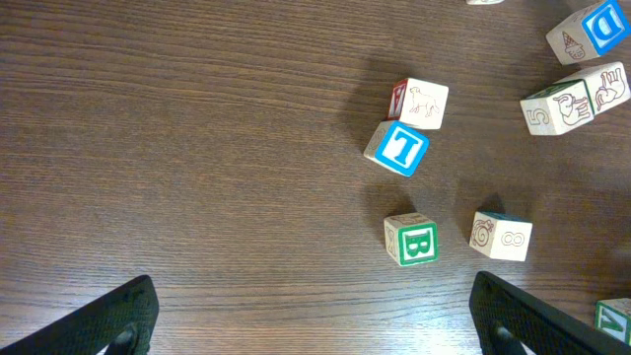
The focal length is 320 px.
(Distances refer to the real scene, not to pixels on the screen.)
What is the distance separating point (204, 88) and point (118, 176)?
0.297 feet

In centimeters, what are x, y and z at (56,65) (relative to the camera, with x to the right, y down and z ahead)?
(-18.2, -7.9, 22.1)

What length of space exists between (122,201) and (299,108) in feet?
0.488

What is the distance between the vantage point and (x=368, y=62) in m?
0.243

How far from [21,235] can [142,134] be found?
0.116 metres

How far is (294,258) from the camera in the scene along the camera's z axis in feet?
0.843

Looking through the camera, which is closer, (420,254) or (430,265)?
(420,254)

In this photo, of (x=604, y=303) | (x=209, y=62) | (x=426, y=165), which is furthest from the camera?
(x=604, y=303)

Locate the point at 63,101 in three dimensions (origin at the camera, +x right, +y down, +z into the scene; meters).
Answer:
(-0.179, -0.055, 0.224)

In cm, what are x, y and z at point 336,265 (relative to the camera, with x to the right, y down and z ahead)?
(1.6, 7.1, 26.2)

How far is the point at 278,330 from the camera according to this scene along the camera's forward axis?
0.263 meters

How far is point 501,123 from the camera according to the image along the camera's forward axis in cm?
26.1

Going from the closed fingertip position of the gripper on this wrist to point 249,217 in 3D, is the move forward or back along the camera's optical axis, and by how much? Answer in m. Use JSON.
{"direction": "forward", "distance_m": 0.154}

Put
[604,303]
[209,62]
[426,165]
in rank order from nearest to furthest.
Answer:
[209,62]
[426,165]
[604,303]

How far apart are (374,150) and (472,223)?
11.5cm

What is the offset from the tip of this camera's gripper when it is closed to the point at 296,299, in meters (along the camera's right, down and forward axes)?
(-0.016, 0.065, 0.166)

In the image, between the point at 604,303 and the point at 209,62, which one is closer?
the point at 209,62

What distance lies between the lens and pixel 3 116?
22.1 cm

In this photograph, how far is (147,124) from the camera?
0.761 ft

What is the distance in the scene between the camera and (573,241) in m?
0.283

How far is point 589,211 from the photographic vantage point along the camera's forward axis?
28.1cm

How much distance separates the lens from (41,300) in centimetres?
24.0

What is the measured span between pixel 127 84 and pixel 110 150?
0.162ft

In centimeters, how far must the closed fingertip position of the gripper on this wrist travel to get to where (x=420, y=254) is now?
16.1

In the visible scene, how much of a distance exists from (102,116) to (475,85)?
285 mm

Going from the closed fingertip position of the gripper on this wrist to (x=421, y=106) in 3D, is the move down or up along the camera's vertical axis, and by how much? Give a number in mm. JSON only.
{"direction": "up", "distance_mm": 83}
